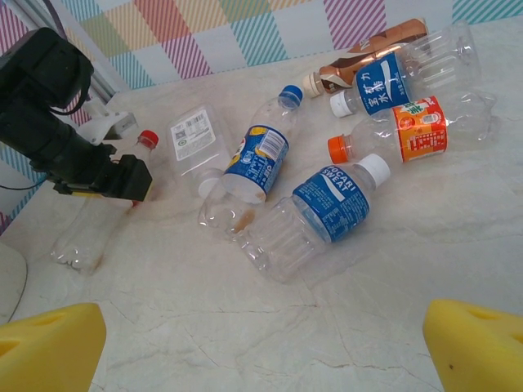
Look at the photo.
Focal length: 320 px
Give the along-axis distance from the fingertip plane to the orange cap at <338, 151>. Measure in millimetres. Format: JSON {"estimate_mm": 268}
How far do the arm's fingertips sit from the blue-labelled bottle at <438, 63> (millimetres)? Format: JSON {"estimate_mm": 372}
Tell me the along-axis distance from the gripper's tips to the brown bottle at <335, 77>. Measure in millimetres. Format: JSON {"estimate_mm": 397}
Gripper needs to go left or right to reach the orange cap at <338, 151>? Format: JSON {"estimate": "right"}
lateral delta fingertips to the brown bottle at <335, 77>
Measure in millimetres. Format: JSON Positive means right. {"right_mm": 103}
